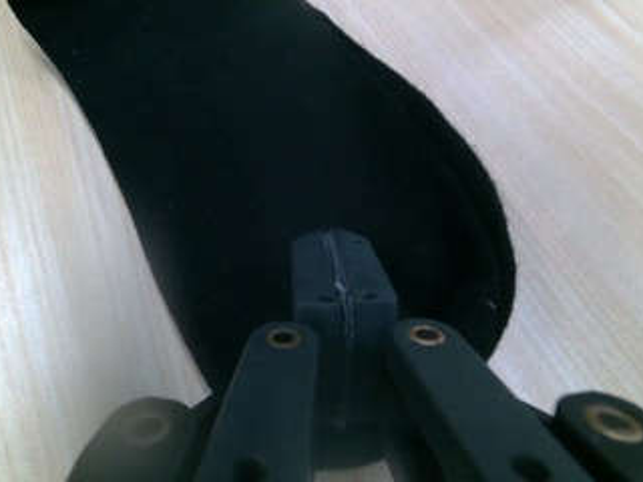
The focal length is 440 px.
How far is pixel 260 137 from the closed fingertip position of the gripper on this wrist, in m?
0.038

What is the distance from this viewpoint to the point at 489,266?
0.099 meters

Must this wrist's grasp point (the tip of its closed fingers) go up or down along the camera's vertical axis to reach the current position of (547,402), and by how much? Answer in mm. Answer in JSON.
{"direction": "down", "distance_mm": 32}

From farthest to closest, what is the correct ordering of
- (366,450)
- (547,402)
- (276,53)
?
1. (276,53)
2. (547,402)
3. (366,450)

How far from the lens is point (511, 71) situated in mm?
143

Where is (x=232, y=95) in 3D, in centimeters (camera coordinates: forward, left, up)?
(12.4, 2.6, 4.2)

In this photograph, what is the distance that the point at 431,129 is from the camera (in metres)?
0.114

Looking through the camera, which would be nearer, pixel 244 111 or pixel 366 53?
pixel 244 111

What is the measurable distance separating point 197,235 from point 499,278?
7.0 centimetres

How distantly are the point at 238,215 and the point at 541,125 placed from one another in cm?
9.5

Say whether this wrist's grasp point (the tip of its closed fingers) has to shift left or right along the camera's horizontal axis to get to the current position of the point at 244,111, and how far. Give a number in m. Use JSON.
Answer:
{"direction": "left", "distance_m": 0.022}

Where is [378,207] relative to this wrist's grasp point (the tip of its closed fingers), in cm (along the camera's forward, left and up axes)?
(-0.9, -1.3, 1.4)

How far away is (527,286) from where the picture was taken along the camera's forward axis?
0.380 feet

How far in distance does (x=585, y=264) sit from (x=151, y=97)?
12.9 cm

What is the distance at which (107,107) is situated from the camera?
0.128 metres

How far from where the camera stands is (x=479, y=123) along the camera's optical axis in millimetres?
136

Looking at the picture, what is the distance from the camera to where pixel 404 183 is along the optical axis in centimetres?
10.6

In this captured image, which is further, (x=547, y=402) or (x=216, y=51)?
(x=216, y=51)

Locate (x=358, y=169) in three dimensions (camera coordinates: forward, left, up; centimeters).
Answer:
(10.9, -0.9, 1.8)

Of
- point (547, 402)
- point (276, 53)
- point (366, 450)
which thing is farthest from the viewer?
point (276, 53)

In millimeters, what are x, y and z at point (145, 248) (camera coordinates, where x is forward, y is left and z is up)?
(112, 46, -2)

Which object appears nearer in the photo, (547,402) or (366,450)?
(366,450)

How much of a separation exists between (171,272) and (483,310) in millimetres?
71

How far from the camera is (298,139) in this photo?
0.115 meters

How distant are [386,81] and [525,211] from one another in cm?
5.3

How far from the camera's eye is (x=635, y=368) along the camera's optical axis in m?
0.110

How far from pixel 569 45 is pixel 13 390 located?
0.194m
